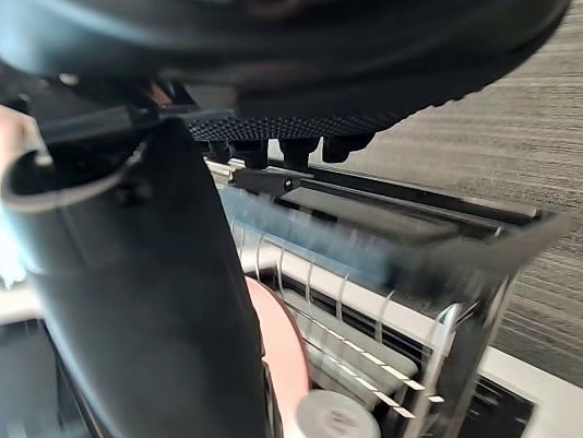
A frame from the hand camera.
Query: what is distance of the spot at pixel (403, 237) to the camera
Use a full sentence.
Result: Measured from the camera, the spot at pixel (403, 237) is 11.8 cm away.
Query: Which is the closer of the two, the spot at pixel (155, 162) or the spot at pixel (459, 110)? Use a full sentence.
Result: The nearer to the camera, of the spot at pixel (155, 162) and the spot at pixel (459, 110), is the spot at pixel (155, 162).
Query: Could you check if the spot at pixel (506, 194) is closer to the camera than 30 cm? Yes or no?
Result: No
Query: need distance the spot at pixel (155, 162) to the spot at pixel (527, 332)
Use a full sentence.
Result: Between the spot at pixel (155, 162) and the spot at pixel (527, 332), the distance is 71.1 cm.
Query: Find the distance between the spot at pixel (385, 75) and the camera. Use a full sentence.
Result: The spot at pixel (385, 75) lies at roughly 5.3 cm from the camera.
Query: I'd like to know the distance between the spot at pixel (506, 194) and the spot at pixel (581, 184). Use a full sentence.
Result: A string stretched from the spot at pixel (506, 194) to the spot at pixel (581, 184) would measure 10.3 cm.
